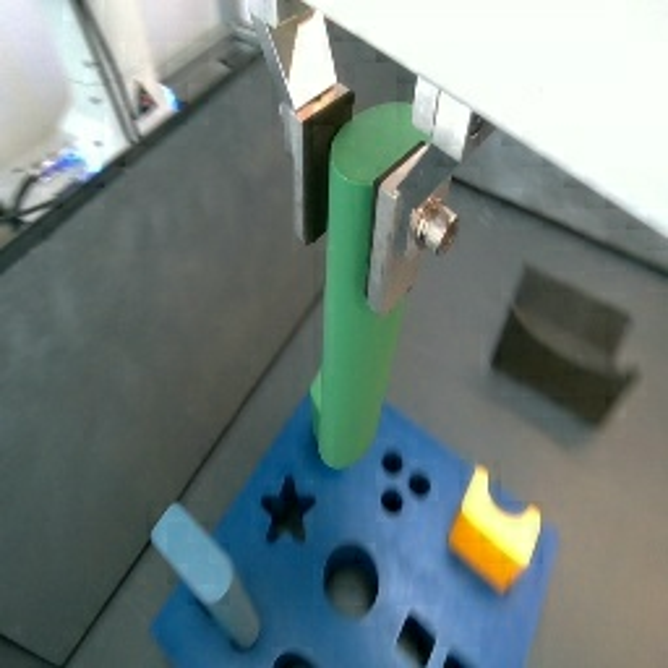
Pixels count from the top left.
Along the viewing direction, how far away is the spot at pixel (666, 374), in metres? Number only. 0.451
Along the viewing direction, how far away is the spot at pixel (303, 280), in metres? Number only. 0.503
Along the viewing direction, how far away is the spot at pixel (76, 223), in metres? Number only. 0.356
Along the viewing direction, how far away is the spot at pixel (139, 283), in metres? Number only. 0.385
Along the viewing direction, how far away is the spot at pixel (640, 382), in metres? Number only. 0.447
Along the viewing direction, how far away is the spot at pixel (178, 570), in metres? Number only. 0.222
